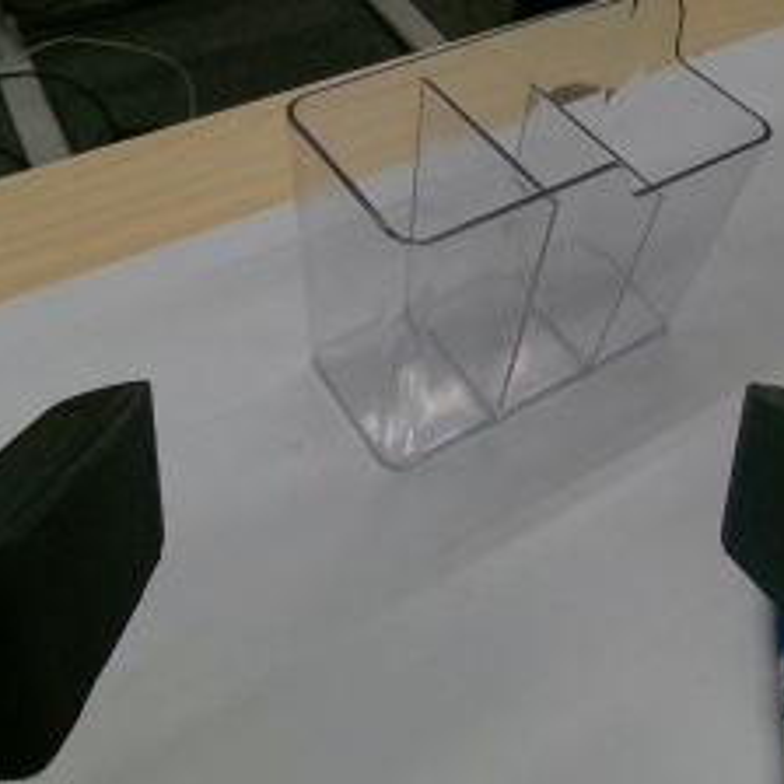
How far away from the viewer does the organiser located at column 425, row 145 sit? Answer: 21.9 centimeters or so.
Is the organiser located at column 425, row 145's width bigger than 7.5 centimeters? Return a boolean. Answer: True
